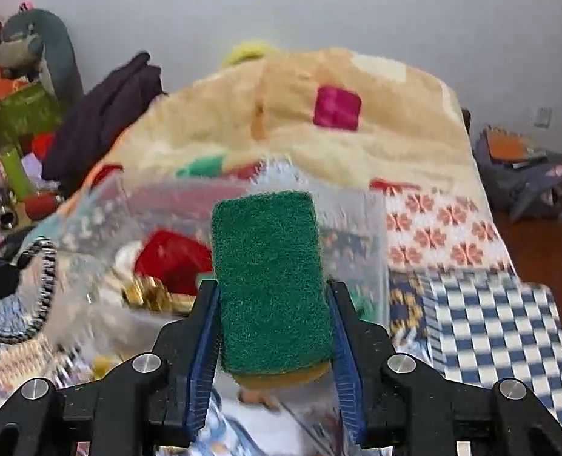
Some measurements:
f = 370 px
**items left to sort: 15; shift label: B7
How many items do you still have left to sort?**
15 items

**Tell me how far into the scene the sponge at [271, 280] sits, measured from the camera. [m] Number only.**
0.109

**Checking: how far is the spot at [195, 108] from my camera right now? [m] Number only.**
0.731

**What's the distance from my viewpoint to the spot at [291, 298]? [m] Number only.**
0.106

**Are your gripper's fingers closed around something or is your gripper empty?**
My gripper's fingers are closed around a green object with a yellowish underside.

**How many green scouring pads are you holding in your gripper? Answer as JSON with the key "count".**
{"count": 1}

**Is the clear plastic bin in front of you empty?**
No, the clear plastic bin has several things in it.

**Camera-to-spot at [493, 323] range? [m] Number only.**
0.267

